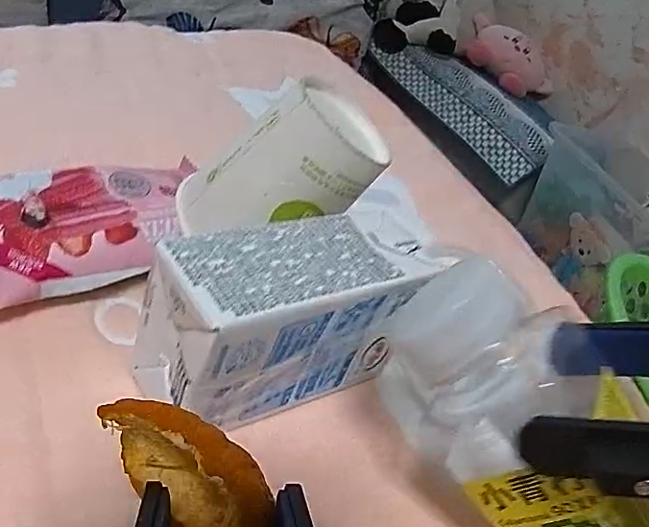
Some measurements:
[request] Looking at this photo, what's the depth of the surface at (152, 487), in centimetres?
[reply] 11
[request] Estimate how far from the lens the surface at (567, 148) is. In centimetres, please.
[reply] 91
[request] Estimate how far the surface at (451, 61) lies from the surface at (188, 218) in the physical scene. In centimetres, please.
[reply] 116
